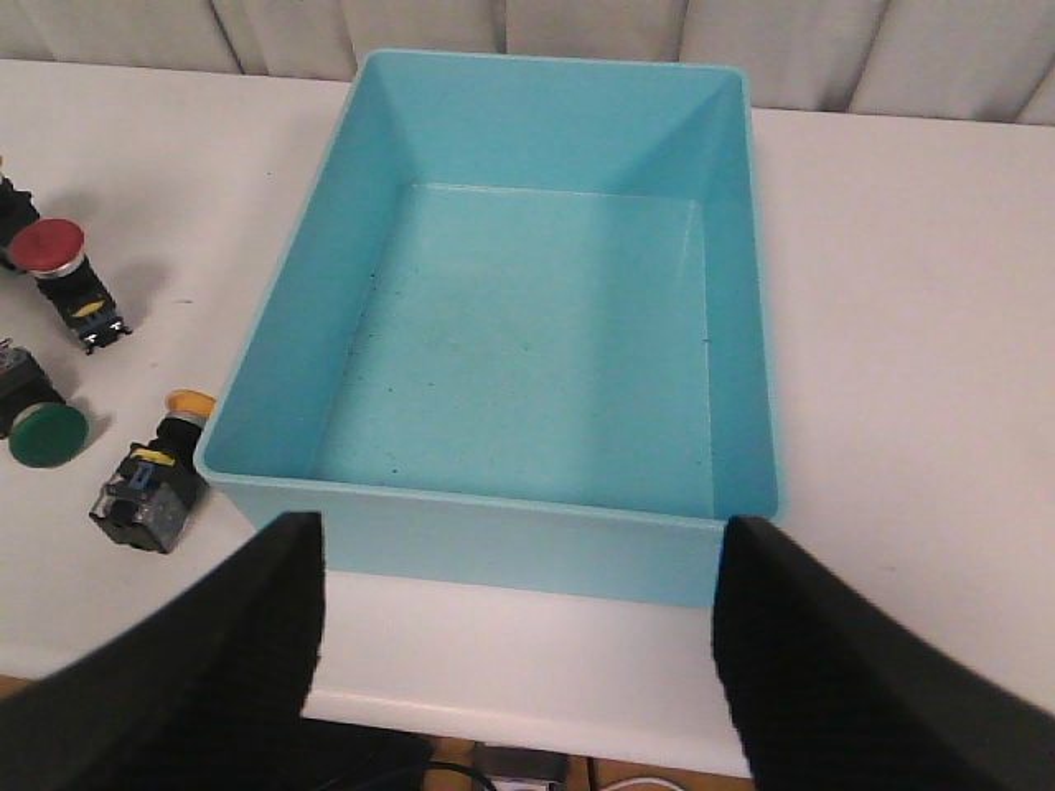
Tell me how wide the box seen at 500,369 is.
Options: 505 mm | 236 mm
236 mm
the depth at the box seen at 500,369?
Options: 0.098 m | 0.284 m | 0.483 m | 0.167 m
0.483 m
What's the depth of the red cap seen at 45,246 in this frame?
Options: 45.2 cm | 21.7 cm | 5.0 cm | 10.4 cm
45.2 cm
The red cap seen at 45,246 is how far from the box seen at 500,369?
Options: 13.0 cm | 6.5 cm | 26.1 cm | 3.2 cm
26.1 cm
